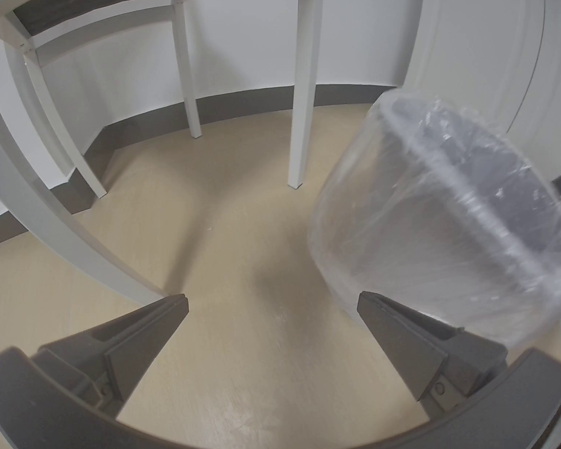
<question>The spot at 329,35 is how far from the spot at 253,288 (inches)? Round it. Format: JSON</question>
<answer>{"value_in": 32}</answer>
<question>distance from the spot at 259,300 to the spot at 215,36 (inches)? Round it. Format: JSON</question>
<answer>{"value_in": 27}</answer>
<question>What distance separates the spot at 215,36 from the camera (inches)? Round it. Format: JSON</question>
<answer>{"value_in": 15}</answer>
